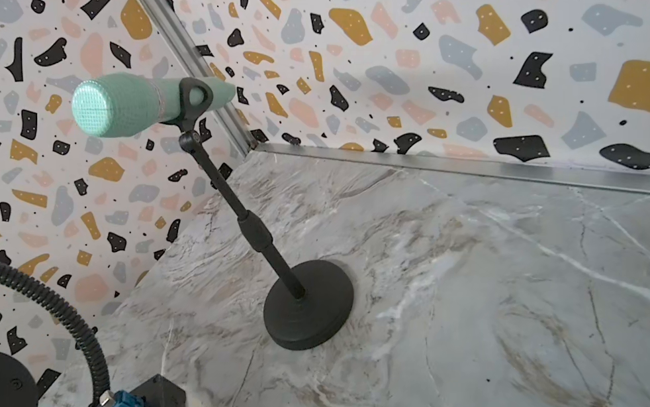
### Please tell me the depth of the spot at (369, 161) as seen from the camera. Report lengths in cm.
About 69.9 cm.

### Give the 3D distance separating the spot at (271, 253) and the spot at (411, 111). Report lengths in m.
About 0.281 m.

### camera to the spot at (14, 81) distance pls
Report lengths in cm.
About 63.4 cm.

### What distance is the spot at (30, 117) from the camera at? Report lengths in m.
About 0.656 m.

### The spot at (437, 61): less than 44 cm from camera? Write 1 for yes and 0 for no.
0

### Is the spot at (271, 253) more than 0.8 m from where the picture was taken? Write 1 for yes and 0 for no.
0

